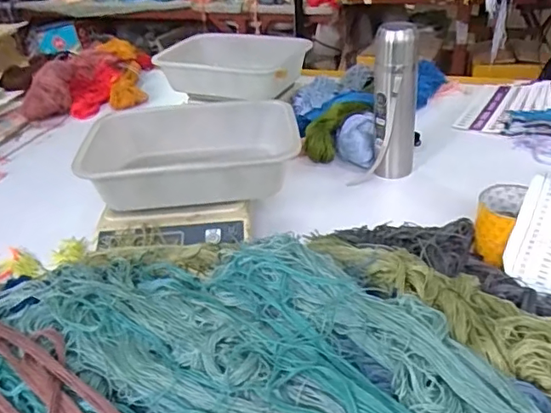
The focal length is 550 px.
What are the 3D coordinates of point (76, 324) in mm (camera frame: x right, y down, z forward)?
(-178, 105, 489)

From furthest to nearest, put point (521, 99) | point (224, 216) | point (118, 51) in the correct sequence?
point (118, 51) → point (521, 99) → point (224, 216)

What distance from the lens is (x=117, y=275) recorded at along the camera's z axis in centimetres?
55.7

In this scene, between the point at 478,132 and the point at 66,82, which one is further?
the point at 66,82

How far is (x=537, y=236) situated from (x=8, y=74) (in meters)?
1.204

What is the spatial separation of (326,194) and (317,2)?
174.7 cm

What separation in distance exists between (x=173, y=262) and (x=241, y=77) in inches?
19.91

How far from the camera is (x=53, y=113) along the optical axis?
3.771 feet

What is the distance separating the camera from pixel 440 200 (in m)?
0.824

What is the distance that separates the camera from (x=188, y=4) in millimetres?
2478

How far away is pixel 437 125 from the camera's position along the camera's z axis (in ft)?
3.348

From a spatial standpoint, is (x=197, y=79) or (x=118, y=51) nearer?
(x=197, y=79)

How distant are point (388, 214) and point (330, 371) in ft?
1.342

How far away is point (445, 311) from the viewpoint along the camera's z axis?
1.586 feet

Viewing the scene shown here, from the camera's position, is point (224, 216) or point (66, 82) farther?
point (66, 82)

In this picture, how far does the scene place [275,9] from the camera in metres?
2.396

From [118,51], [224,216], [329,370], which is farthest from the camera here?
[118,51]

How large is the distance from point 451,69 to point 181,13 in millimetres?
1246

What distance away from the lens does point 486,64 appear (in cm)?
218.1

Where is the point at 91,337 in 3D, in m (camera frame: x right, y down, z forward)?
(-0.162, 0.116, 0.482)

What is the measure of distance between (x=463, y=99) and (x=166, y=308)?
83.2 cm

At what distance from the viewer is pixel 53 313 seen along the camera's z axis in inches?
19.48

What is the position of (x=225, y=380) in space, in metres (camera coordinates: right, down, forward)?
(-0.040, 0.139, 0.437)
